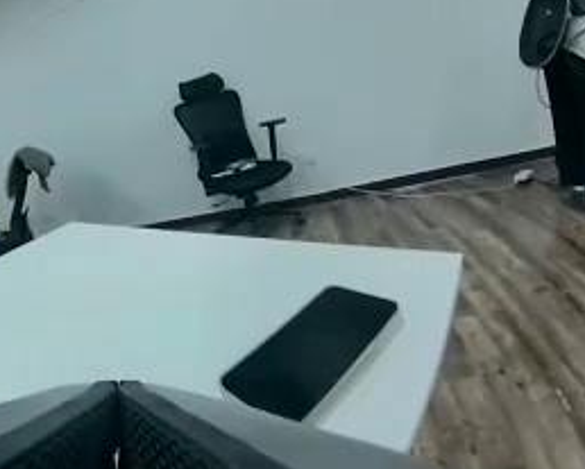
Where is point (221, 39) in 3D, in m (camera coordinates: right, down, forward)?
(-0.409, -1.401, 2.269)

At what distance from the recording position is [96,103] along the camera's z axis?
230.6 cm

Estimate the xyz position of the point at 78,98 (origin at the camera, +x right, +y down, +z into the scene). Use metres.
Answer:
(-1.639, -1.141, 2.266)

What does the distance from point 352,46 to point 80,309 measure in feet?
8.37

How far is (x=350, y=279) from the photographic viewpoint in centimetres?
40.4

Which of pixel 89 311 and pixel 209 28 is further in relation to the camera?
pixel 209 28

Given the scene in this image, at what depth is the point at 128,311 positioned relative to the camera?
389mm

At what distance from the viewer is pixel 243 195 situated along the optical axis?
90.48 inches

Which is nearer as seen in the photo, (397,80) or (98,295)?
(98,295)

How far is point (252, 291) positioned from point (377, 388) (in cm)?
18.8

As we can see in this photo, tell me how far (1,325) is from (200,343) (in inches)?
12.72

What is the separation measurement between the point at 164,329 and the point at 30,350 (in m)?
0.17

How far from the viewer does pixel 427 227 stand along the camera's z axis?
220.3 cm

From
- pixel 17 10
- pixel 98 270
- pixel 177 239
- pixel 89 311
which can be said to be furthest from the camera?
pixel 17 10

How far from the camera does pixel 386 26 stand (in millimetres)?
2358

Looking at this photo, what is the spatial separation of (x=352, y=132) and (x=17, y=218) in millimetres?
2618

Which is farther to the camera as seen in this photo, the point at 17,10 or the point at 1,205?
the point at 1,205

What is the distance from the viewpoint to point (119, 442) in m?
0.08

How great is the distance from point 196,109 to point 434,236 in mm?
1686

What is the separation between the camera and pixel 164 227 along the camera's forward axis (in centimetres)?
278.0

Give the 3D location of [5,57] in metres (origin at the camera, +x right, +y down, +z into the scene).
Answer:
(-2.318, -1.610, 2.009)

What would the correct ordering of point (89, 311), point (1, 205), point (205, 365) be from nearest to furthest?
point (205, 365) < point (89, 311) < point (1, 205)

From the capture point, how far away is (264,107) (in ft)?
8.19
